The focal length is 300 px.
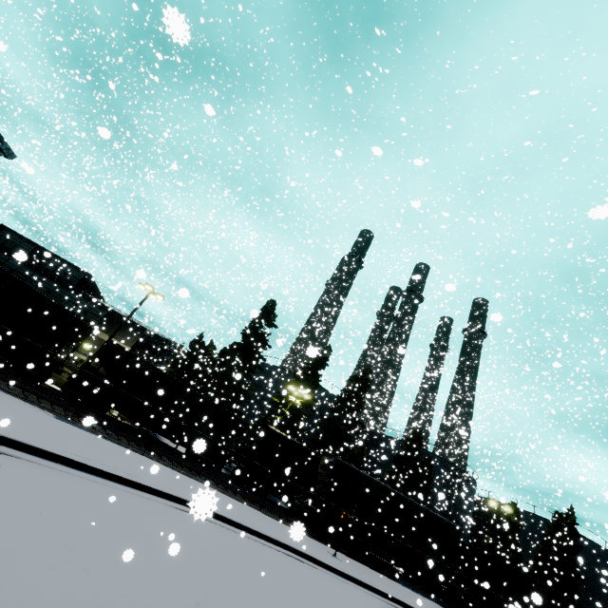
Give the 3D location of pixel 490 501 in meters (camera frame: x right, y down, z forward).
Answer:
(19.94, 21.05, 32.47)

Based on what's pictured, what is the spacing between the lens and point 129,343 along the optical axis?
28.7m

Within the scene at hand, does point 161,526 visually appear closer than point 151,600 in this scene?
No

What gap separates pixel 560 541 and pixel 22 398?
54028 millimetres

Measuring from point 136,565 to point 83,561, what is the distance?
108cm

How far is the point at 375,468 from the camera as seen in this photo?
42812 millimetres

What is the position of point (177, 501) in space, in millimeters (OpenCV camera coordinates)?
(-4501, 6996, 10789)

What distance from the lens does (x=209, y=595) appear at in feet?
19.3

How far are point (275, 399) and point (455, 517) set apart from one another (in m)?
29.4

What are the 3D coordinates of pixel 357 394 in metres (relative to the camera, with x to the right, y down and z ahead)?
(6.22, 10.52, 35.25)

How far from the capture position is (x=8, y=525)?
4.62 metres

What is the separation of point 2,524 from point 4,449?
359 centimetres

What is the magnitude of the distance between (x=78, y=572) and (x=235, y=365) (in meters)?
31.7

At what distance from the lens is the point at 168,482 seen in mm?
12258

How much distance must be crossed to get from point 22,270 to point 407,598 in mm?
39276

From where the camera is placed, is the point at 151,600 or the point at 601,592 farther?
the point at 601,592

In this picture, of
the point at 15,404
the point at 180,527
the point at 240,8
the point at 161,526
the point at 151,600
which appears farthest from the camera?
the point at 15,404

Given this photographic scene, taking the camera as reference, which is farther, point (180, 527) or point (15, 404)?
point (15, 404)

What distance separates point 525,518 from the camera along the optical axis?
44250 millimetres

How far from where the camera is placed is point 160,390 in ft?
26.1

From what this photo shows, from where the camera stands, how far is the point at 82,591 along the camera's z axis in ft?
13.5

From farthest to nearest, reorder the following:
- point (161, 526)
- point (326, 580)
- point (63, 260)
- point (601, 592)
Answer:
point (601, 592)
point (63, 260)
point (326, 580)
point (161, 526)

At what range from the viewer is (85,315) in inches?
1132
